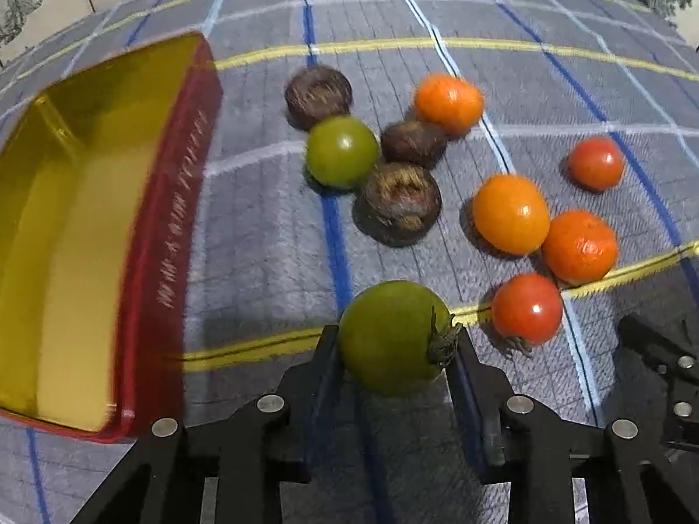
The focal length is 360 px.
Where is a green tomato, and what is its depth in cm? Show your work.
Location: (392, 336)
Endpoints: (355, 378), (438, 296)
Apparent span = sqrt((438 - 355)**2 + (378 - 296)**2) = 117 px
Real span ~ 3.7 cm
Distance = focal length * real span / apparent span = 360 * 3.7 / 117 = 11.4 cm
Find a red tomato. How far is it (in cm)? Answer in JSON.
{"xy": [527, 309], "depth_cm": 13.1}
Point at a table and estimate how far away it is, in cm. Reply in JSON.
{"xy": [509, 11], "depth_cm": 31.5}
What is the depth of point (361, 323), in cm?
10.7
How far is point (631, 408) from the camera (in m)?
0.134
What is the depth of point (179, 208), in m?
0.149
